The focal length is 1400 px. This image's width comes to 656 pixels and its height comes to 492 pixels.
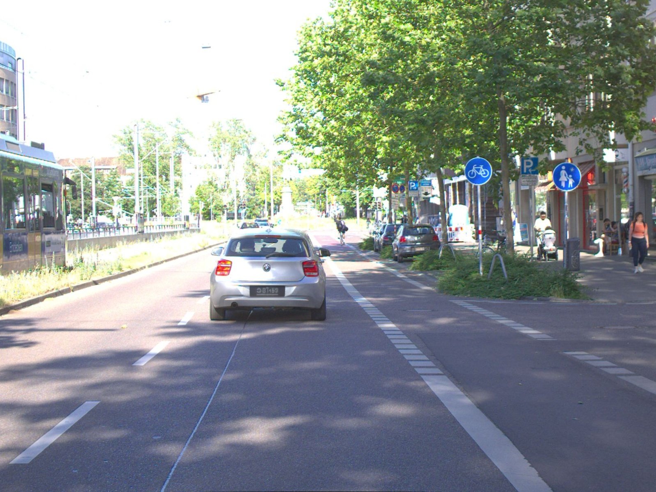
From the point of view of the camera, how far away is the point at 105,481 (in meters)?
8.09

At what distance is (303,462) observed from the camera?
8.71 metres

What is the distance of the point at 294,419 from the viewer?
1081cm

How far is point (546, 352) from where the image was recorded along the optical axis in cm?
1669

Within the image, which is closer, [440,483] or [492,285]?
[440,483]

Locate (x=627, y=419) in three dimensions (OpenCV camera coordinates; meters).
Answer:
(2.33, 1.34, 10.97)

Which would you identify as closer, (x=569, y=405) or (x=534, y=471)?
(x=534, y=471)

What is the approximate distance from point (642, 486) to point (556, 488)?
54 centimetres

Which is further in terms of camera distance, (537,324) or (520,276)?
(520,276)

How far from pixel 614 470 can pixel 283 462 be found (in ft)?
6.67

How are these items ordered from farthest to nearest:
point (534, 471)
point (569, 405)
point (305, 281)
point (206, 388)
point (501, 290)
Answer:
point (501, 290), point (305, 281), point (206, 388), point (569, 405), point (534, 471)

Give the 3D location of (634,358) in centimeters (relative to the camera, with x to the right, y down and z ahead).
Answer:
(347, 127, 1590)

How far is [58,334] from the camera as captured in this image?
63.0ft

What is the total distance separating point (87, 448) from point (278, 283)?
36.0 ft

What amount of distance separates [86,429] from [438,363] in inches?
232

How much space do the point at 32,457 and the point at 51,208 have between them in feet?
82.2

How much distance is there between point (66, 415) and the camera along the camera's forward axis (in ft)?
35.6

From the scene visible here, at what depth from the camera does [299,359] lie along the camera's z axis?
15581 mm

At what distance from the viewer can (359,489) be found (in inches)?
312

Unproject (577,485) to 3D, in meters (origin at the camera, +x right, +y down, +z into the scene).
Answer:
(1.43, 1.36, 8.04)

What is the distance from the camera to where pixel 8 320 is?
2171 cm

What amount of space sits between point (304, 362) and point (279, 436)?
5327 mm

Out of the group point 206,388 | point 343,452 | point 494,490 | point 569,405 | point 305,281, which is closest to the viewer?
point 494,490
